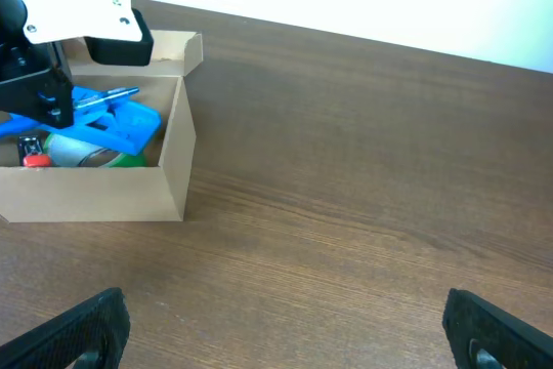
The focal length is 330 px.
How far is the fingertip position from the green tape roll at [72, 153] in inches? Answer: 14.0 in
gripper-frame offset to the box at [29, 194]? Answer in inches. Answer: Left: 10.1 in, down: 2.9 in, forward: 8.5 in
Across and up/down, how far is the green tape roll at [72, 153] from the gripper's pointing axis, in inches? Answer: Left: 9.2 in, down: 1.8 in
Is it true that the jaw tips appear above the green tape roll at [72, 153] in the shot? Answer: No
